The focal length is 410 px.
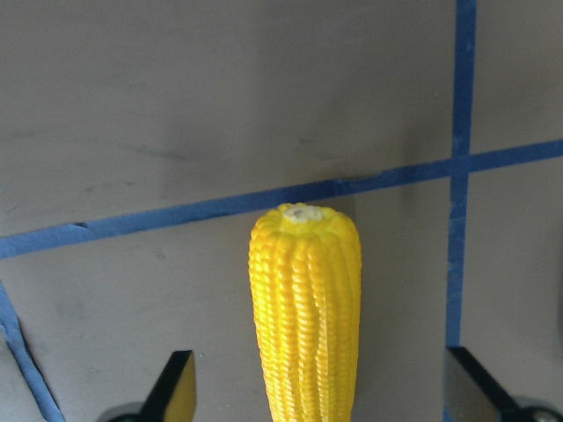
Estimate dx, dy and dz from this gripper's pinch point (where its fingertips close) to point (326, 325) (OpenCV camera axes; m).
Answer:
(0.006, -0.008, 0.018)

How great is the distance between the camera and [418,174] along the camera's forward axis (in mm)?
208

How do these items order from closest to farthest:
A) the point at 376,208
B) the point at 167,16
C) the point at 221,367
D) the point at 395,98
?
1. the point at 167,16
2. the point at 395,98
3. the point at 376,208
4. the point at 221,367

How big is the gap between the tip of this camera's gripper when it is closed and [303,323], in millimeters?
20

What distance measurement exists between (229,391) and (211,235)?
0.105 metres

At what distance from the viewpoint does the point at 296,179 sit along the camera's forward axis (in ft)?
0.658

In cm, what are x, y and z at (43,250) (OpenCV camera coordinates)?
(-11.6, 1.9, 19.5)

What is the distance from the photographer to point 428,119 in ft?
0.650

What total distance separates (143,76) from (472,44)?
0.488 feet

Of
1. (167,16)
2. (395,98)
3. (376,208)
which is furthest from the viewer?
(376,208)

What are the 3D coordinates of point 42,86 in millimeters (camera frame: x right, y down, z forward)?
(-101, -51, 168)

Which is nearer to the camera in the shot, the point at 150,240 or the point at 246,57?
the point at 246,57

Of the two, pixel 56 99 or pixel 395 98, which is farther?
pixel 395 98

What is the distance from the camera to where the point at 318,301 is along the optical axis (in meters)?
0.174

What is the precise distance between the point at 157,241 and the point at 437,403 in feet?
0.710

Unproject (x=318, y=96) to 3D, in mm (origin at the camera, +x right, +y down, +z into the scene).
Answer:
(15, -52, 186)

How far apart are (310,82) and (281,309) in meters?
0.102

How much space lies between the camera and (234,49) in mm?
174

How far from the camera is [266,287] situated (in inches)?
6.97

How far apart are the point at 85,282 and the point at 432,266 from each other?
7.33 inches

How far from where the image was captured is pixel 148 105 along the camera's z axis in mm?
177

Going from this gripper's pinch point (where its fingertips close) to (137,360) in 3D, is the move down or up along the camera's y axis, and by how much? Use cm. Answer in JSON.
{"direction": "down", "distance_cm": 2.5}

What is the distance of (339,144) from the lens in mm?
197

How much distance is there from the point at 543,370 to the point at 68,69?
33.5 centimetres

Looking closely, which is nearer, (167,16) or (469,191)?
(167,16)

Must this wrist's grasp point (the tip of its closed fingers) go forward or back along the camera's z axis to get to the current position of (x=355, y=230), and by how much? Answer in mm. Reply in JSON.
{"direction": "forward", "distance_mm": 23}

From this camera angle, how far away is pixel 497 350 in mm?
265
